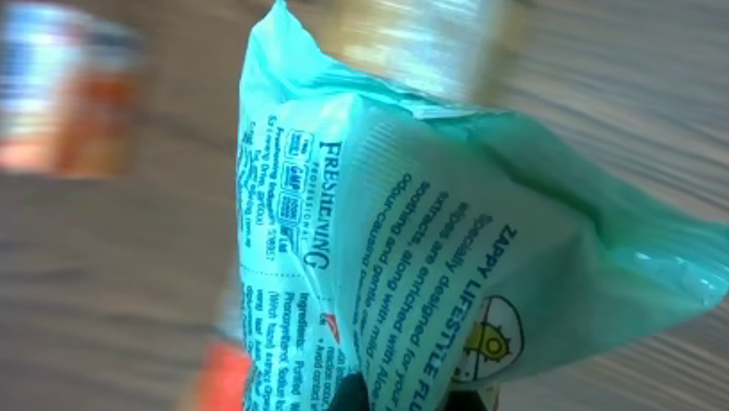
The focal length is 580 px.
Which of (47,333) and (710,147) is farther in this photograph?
(47,333)

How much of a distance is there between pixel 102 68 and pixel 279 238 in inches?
8.81

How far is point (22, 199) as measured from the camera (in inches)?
12.79

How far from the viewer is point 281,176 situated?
93 mm

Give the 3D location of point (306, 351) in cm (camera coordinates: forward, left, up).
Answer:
(9.3, 0.9, -2.3)

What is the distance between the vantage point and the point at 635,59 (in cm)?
24.0

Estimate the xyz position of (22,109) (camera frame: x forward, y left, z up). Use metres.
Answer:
(0.259, 0.144, 0.041)

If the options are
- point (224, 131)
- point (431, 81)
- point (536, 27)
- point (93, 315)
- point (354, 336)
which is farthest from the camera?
point (93, 315)

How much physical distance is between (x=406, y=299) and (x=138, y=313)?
26.1 cm

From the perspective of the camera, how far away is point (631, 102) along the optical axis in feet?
0.789

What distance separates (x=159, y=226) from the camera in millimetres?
303

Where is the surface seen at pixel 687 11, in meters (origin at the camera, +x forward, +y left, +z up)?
(0.234, -0.138, 0.083)

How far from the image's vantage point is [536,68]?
9.89 inches

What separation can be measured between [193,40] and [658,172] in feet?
0.753

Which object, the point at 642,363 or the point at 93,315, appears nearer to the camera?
the point at 642,363

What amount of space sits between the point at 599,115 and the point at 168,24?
0.215m

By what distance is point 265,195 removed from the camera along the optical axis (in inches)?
3.77

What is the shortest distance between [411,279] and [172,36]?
263 millimetres

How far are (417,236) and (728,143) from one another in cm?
21.3

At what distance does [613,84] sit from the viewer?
242mm

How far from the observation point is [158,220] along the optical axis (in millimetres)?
303

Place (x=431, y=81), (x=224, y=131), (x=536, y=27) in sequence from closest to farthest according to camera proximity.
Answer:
1. (x=431, y=81)
2. (x=536, y=27)
3. (x=224, y=131)

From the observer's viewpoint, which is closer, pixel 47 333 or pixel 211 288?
pixel 211 288
